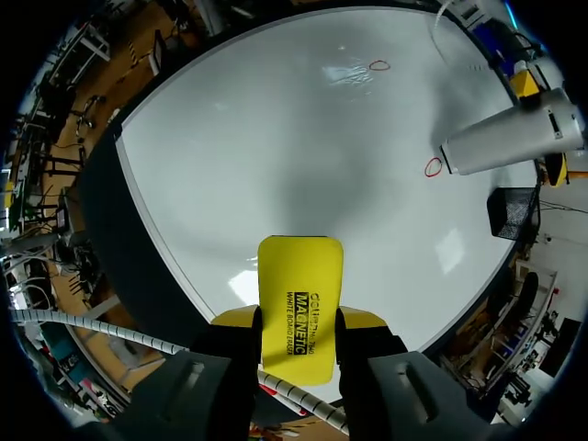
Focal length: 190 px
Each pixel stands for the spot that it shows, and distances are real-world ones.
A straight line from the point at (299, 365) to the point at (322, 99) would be 25 centimeters long.
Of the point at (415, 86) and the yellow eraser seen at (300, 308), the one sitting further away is the point at (415, 86).
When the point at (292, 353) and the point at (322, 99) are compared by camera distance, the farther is the point at (322, 99).
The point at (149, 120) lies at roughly 18 centimeters from the camera.
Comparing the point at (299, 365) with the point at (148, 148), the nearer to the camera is the point at (299, 365).
